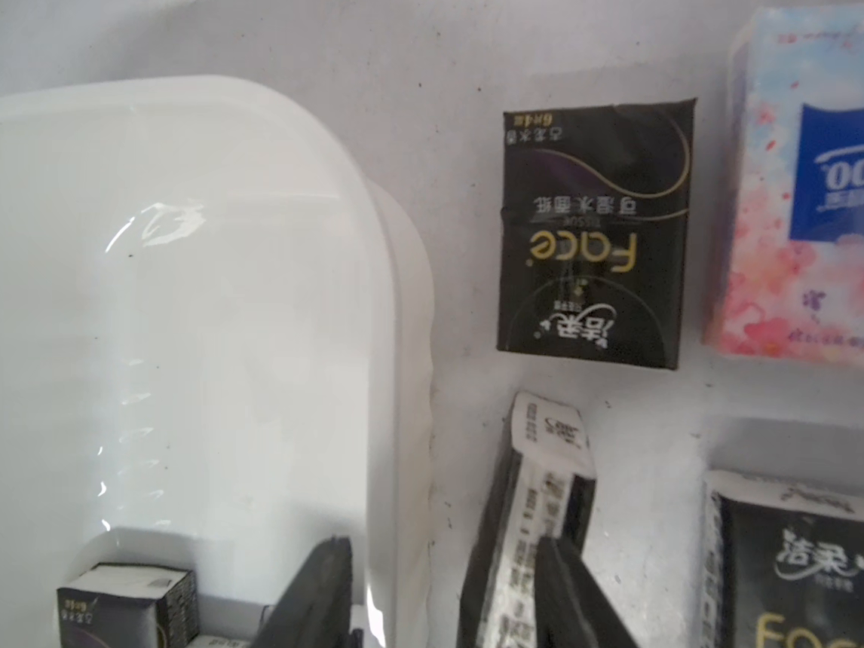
I need the approach-axis distance from the fingertips to the black pack at 528,514. Tell me briefly.
The gripper's remaining advance to be level with the black pack at 528,514 is 1.9 cm.

Which way must you shift to be aligned with the black pack at 528,514: left or right? Tell me briefly.
With respect to the fingers, the black pack at 528,514 is located on the right.

Relative to the TCP, is the box at 90,295 off to the right? Yes or no?
no

If the hand keeps moving straight where it points, how far until the fingertips are level with the box at 90,295? Tell me briefly.
The axial distance from the jaws to the box at 90,295 is 11.5 cm.

